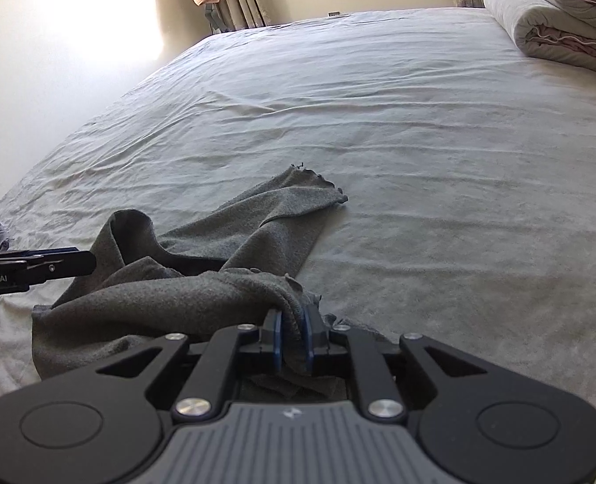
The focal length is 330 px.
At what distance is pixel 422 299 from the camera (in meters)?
0.216

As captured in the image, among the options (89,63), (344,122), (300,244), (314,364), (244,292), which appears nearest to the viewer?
(314,364)

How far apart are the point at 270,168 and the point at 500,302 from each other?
29.2 cm

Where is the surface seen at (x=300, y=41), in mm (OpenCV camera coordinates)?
(13, -659, 934)

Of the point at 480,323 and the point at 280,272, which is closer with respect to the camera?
the point at 480,323

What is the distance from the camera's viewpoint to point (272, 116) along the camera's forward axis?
50.1 cm

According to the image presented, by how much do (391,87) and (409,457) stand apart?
1.779 feet

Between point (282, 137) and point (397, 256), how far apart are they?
268 mm

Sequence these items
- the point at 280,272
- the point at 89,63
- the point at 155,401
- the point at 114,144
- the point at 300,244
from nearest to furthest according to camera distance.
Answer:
the point at 155,401 < the point at 280,272 < the point at 300,244 < the point at 114,144 < the point at 89,63

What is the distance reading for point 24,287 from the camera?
0.150 m

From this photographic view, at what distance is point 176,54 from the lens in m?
2.046

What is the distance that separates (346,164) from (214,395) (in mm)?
324

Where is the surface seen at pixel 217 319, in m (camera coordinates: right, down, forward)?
(-0.039, 0.038, 0.153)

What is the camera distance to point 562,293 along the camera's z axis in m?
0.179

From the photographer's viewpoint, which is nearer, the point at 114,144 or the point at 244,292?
the point at 244,292

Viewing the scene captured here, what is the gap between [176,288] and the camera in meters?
0.161

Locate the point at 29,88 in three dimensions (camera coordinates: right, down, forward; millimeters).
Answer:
(-1371, -777, 1110)

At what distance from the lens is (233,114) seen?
0.557 m

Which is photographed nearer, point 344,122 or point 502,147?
point 502,147

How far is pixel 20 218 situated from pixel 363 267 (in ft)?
2.532

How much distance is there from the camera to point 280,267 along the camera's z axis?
0.234m

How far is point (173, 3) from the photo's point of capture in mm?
1884

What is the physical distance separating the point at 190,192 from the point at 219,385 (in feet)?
1.217
